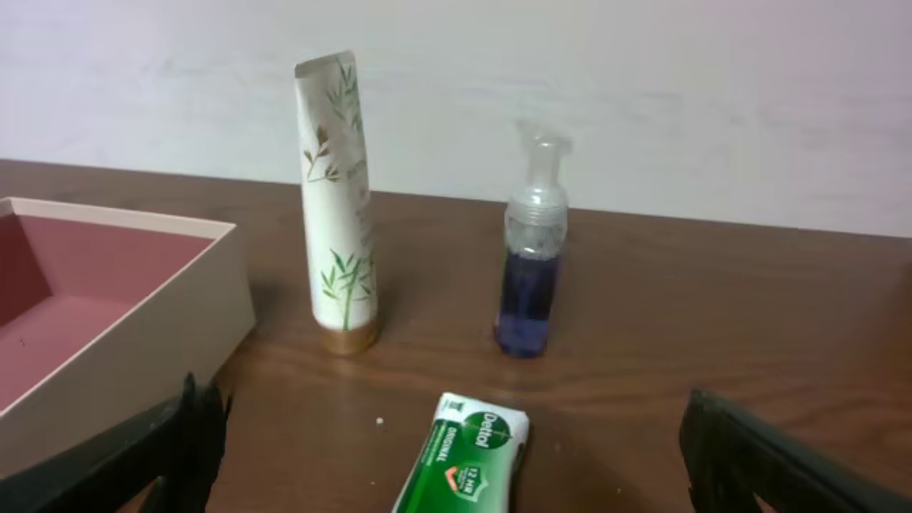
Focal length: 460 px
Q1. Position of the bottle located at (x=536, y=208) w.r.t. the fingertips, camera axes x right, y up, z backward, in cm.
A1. (5.8, 6.6, -22.0)

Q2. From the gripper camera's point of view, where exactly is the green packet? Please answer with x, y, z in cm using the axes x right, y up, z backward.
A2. (0.3, -11.6, -23.4)

